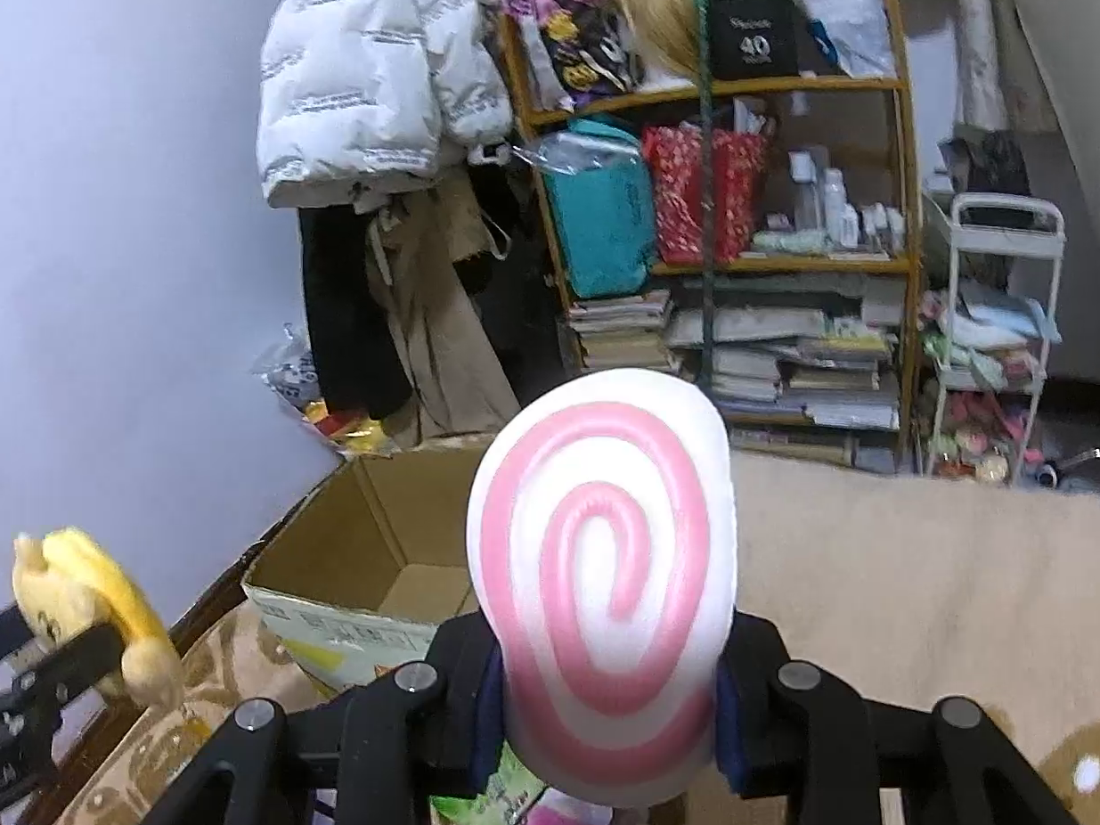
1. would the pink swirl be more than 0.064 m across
No.
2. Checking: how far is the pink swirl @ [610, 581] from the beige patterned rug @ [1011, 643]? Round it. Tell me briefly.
Close to 0.33 m.
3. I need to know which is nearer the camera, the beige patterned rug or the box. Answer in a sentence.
It's the beige patterned rug.
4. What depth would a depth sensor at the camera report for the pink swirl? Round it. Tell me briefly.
Estimated at 0.09 m.
